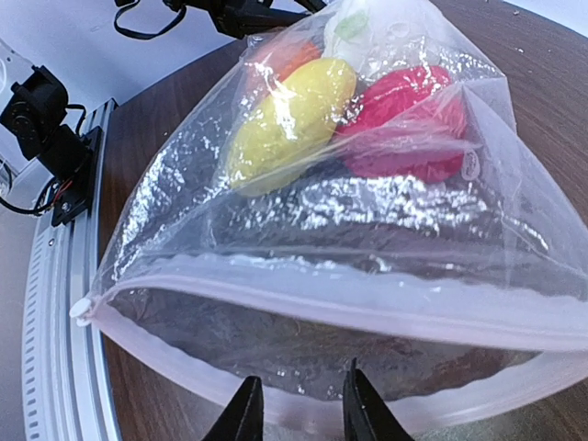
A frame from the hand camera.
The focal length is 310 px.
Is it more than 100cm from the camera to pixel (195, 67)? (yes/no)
No
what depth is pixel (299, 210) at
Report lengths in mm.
~199mm
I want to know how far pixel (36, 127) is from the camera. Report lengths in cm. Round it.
~26cm
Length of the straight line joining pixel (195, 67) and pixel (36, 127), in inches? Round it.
~11in
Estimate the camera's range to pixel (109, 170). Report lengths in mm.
~338mm
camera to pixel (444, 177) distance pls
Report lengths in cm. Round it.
~18cm
